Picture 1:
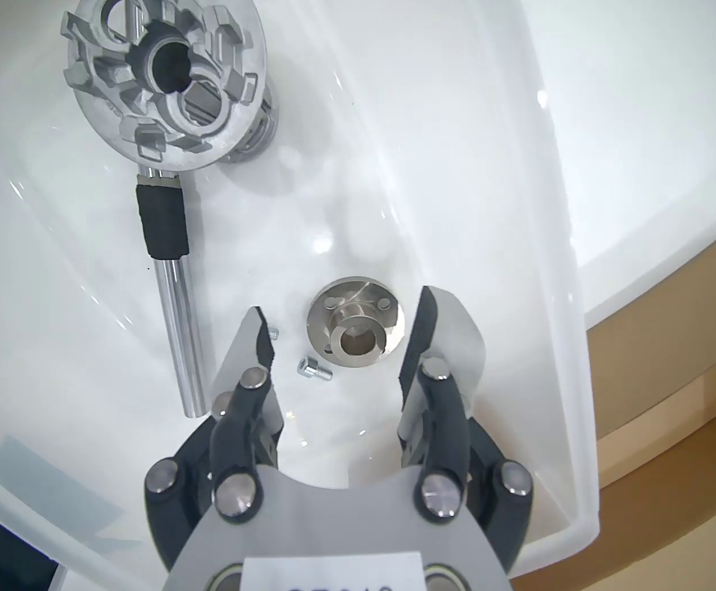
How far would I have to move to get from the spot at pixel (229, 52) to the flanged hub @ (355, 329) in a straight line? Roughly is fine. 133 millimeters
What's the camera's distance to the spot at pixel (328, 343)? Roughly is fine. 171 millimeters
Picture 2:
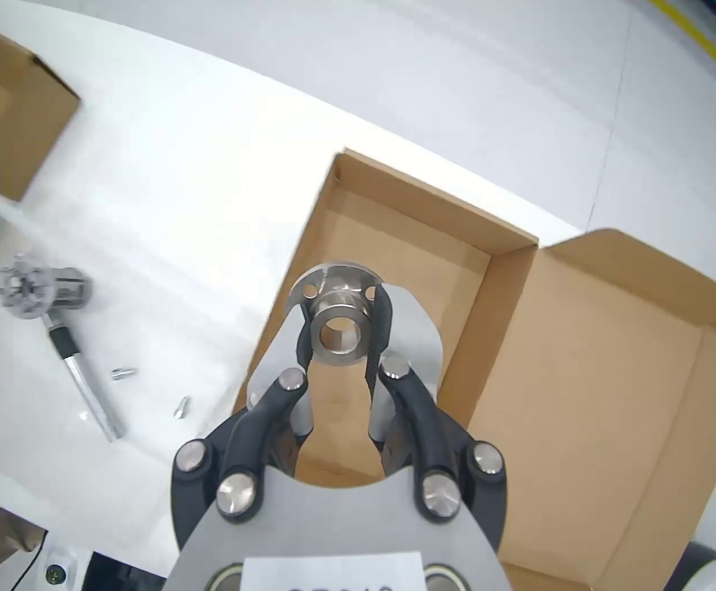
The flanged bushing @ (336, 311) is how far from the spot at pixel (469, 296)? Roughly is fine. 244 millimeters
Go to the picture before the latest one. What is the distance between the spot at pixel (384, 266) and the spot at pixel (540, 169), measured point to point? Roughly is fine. 105 millimeters
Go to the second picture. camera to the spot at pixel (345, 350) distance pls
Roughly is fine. 137 millimeters
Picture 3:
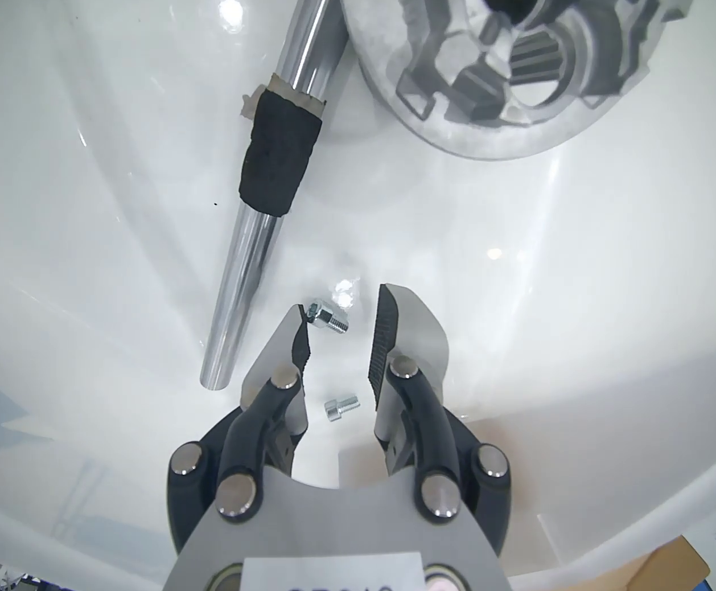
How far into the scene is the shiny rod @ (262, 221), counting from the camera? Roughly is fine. 108 millimeters
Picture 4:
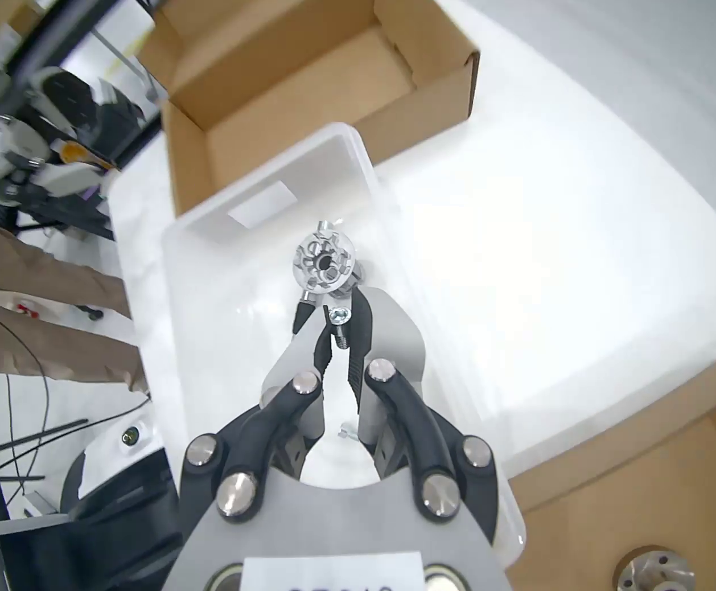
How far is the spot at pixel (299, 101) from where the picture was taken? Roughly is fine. 360 millimeters
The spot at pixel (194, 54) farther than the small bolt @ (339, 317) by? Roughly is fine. 247 millimeters
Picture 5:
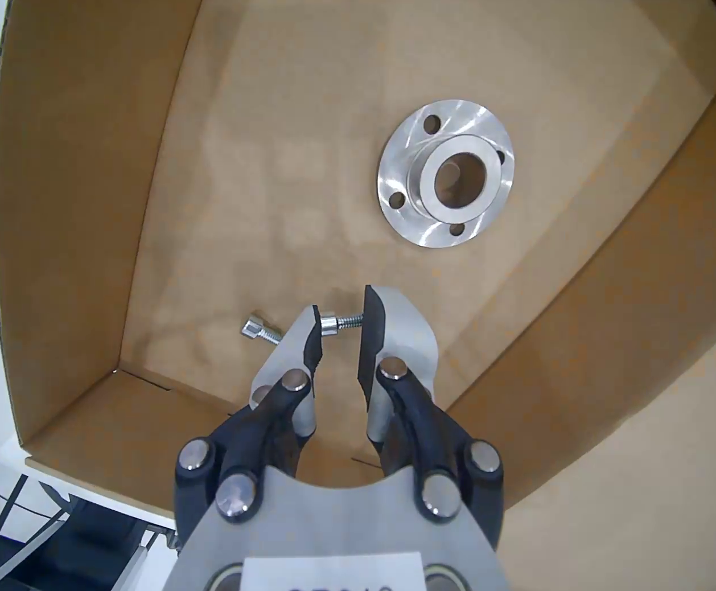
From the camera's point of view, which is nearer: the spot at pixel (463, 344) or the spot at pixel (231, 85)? the spot at pixel (231, 85)
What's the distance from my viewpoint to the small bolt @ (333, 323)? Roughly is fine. 117 millimeters
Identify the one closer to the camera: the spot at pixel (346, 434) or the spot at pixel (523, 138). the spot at pixel (523, 138)
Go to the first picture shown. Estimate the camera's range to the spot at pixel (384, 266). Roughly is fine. 164 millimeters
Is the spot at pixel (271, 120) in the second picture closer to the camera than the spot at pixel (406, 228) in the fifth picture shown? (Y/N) N
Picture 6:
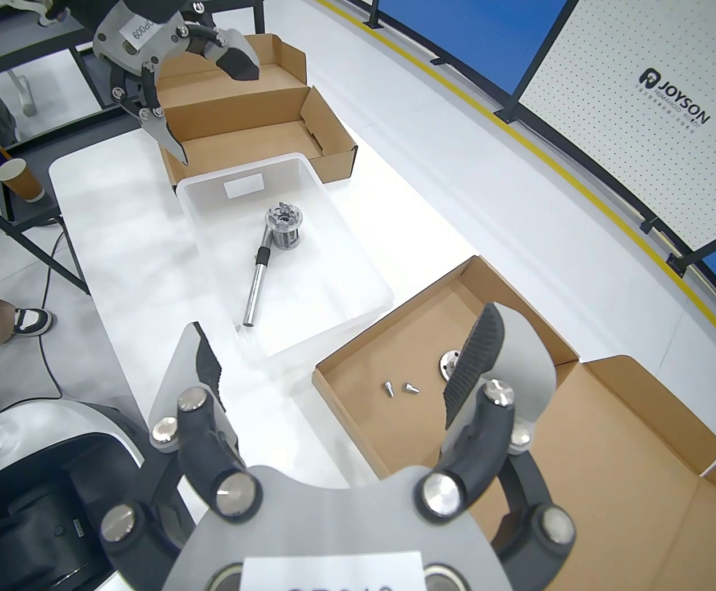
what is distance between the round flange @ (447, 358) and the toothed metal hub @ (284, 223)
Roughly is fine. 318 millimeters
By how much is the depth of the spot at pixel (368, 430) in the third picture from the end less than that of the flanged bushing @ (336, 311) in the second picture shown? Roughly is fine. 36 millimeters
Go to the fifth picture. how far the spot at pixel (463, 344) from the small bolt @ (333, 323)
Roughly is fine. 83 millimeters
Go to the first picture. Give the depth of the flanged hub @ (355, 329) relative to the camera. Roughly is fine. 163 millimeters
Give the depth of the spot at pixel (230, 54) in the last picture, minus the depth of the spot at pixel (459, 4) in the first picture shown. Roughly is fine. 136 millimeters
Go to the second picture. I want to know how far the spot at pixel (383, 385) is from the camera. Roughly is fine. 84 millimeters
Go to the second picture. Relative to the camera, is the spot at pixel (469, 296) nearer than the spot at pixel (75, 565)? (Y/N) Y
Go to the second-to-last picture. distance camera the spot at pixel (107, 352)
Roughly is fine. 142 millimeters
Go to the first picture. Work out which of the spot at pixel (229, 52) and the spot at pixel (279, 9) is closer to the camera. the spot at pixel (229, 52)
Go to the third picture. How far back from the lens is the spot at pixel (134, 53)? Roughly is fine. 80 millimeters
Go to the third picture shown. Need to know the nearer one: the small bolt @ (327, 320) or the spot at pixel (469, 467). the spot at pixel (469, 467)
